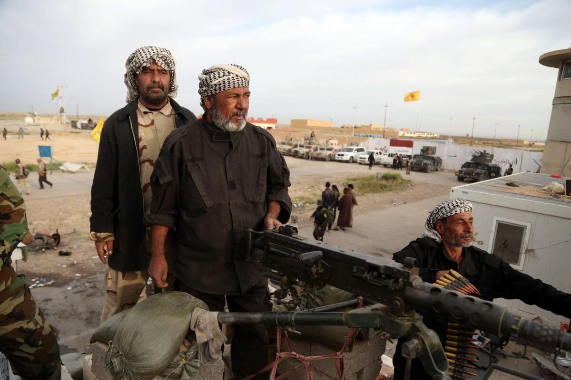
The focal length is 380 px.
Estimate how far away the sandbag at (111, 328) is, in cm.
229.7
